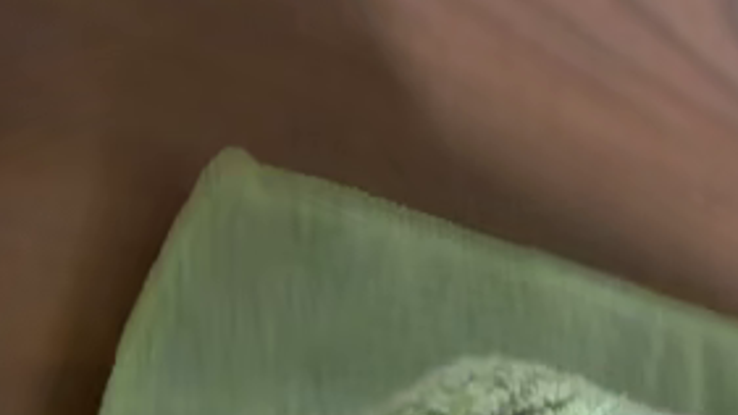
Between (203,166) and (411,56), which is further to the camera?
(411,56)

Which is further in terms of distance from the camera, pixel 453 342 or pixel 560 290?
pixel 560 290

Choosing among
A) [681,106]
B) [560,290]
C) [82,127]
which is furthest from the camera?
[681,106]

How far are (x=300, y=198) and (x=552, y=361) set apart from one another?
0.088 m

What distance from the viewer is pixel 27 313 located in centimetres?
15.2

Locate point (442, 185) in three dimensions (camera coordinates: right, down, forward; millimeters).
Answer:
(18, -6, 207)

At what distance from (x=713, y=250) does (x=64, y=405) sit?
208 millimetres

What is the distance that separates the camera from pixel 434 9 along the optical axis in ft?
0.674

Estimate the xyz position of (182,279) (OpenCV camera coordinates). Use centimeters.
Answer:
(-3.5, 1.3, 16.6)

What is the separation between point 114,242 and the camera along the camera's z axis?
0.528 ft

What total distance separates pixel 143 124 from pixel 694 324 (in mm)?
186

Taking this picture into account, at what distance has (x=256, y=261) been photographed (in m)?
0.176

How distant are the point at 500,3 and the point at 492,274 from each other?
0.070 m

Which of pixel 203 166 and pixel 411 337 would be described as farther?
pixel 411 337

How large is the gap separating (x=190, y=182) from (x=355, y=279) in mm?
43

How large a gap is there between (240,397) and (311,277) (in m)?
0.028

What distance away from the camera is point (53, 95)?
15.5cm

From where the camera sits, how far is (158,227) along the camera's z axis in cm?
16.6

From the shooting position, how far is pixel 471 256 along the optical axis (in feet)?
0.689

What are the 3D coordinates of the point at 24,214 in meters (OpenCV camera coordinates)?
(-0.058, 0.001, 0.152)

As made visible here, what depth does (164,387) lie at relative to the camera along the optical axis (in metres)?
0.164

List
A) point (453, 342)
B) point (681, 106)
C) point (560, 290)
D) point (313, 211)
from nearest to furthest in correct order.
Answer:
point (313, 211) → point (453, 342) → point (560, 290) → point (681, 106)

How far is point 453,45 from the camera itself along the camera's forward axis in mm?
209
